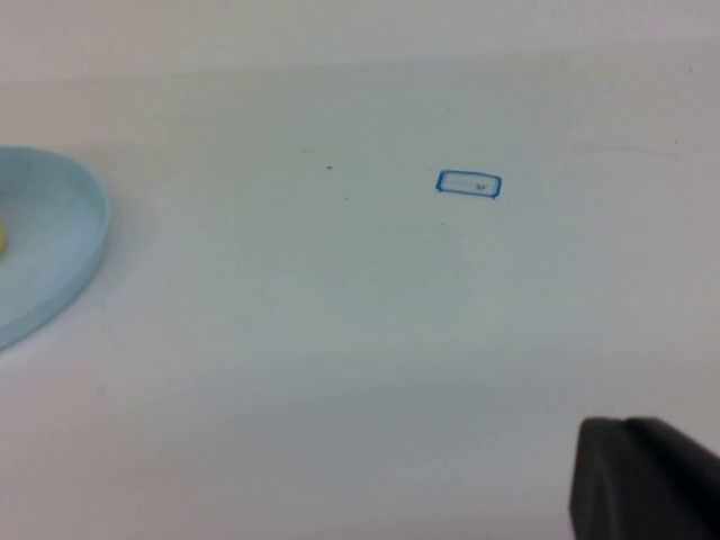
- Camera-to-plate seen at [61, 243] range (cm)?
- About 35.5 centimetres from the camera.
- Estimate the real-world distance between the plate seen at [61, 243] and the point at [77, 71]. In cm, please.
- Estimated: 19.7 centimetres.
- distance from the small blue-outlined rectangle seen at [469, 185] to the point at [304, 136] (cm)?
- Around 11.0 centimetres.
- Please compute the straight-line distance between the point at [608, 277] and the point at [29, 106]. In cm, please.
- Somewhere around 37.8 centimetres.
